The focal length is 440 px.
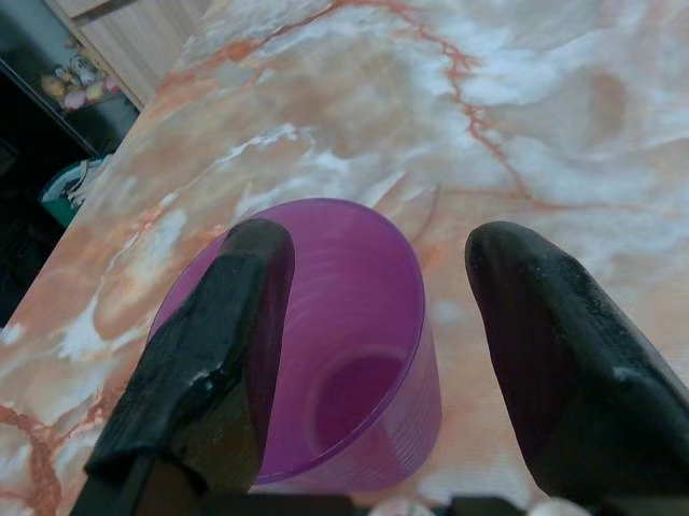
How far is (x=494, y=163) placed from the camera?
225 millimetres

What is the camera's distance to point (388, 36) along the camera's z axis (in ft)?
1.145

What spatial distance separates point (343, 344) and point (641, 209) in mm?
137

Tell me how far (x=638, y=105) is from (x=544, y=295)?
201 mm

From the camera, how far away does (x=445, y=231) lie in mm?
211

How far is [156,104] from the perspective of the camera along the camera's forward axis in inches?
17.52

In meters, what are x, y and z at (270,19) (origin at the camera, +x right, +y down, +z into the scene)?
(-0.075, -0.257, 0.470)

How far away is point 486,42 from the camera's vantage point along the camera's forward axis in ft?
0.958

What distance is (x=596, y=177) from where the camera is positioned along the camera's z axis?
196 millimetres

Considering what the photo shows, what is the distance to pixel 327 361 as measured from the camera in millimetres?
183

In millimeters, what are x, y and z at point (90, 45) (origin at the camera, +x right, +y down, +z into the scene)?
(-581, -489, 1007)

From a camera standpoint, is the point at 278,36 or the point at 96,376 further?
the point at 278,36

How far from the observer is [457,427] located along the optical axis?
0.157m

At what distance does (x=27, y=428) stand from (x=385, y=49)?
0.345 m

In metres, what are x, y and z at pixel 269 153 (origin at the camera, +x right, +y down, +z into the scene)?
(-0.050, -0.073, 0.310)

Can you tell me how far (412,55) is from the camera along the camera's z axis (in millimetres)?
316

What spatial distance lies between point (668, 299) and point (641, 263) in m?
0.017

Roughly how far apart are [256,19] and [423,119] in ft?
1.051

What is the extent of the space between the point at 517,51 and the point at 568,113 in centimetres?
7.4

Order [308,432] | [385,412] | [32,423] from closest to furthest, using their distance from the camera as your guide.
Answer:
[385,412] → [308,432] → [32,423]

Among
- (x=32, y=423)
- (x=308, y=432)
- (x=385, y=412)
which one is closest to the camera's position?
(x=385, y=412)

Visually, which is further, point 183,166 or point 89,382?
point 183,166
